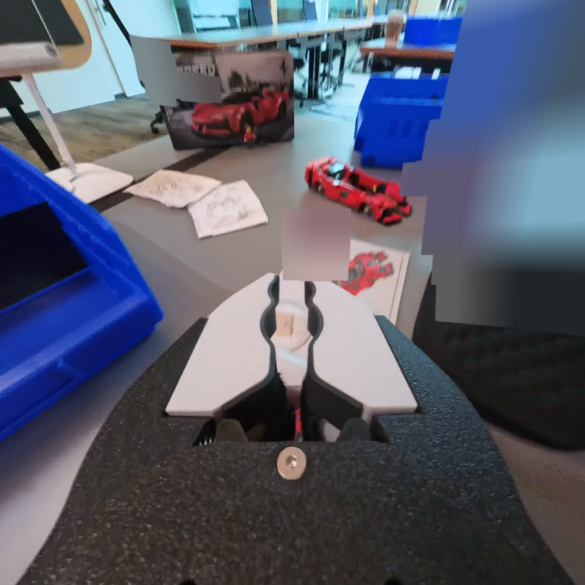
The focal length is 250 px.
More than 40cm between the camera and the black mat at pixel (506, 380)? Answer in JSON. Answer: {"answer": false}
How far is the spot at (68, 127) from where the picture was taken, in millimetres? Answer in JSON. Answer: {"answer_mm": 2921}
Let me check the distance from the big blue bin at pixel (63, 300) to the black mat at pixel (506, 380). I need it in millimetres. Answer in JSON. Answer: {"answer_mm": 386}
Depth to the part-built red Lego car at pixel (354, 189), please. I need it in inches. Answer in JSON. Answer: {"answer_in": 13.6}
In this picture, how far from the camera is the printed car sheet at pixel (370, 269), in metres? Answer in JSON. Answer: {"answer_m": 0.274}
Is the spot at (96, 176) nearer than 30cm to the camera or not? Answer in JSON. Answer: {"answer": false}
